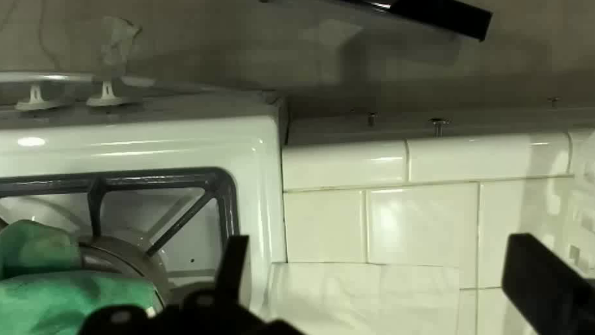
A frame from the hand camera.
**What is the distance between the camera and the pot at (x=122, y=258)?**
about 15.6 inches

**What is the distance between the camera and pixel (x=419, y=153)?**
about 18.2 inches

**What is the distance between the camera and pixel (x=370, y=242)?**
about 18.8 inches

**What is the distance between the camera and pixel (x=157, y=7)?**
about 54.6 inches

